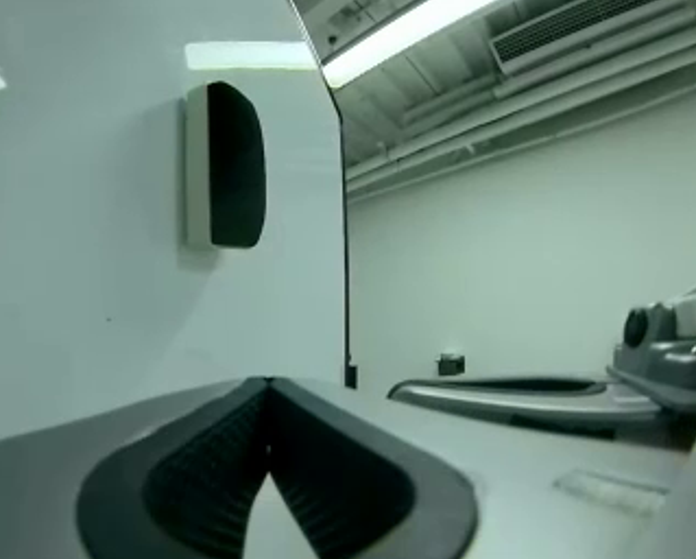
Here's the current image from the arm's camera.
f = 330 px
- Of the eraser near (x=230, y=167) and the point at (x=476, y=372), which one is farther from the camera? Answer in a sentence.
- Of the pair the point at (x=476, y=372) and the eraser near (x=230, y=167), the one farther out is the point at (x=476, y=372).
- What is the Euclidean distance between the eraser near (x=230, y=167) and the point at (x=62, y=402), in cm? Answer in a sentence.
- The direct distance between the eraser near (x=230, y=167) and the point at (x=62, y=402) works out to 16.6 centimetres.
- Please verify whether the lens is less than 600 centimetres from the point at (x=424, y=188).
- Yes
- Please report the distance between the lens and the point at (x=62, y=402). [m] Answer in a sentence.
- From the lens, the point at (x=62, y=402) is about 0.101 metres away.
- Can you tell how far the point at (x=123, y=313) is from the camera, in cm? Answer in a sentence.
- The camera is separated from the point at (x=123, y=313) by 13.5 centimetres.
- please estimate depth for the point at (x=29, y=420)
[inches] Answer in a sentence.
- From the viewpoint of this photo, the point at (x=29, y=420) is 3.4 inches away.
